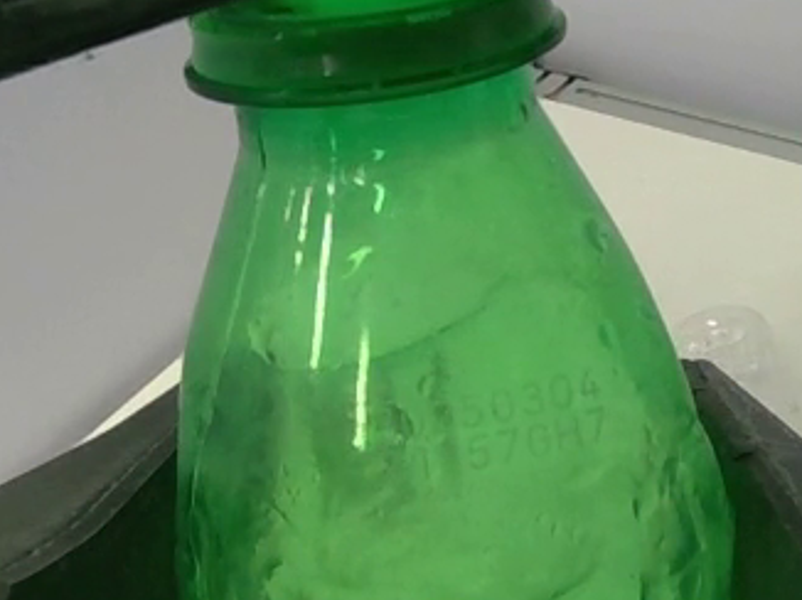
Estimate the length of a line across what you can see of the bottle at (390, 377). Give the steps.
Actual size ≈ 4.8 cm
Edges: (183, 377), (682, 377)
Apparent size = 682 − 183 = 499 px
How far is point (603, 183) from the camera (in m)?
0.859
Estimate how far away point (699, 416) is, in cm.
11.8
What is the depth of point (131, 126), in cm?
71.8
